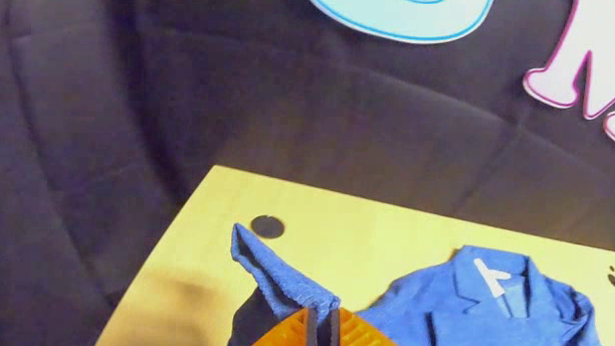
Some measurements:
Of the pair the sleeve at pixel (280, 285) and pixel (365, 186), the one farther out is pixel (365, 186).
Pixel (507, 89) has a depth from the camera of 43 cm.
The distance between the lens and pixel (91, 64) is 48 cm.
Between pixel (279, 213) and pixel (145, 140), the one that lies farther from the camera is pixel (145, 140).
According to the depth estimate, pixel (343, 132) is 54 cm from the camera.
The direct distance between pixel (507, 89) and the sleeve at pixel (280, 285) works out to 49 cm.
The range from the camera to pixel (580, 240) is 60 cm.
